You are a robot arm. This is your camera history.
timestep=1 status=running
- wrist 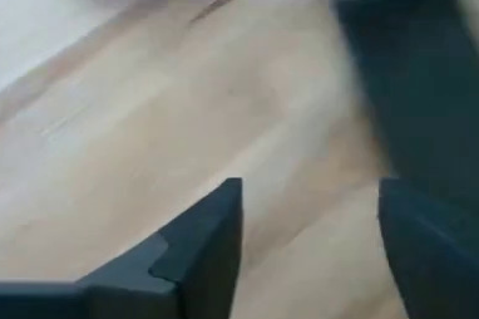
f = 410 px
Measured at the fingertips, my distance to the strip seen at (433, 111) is 97 millimeters.
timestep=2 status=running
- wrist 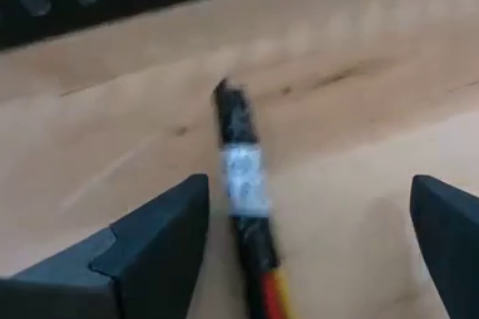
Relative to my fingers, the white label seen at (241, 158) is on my left.
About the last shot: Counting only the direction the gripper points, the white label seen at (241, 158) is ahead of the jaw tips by 9 millimeters.
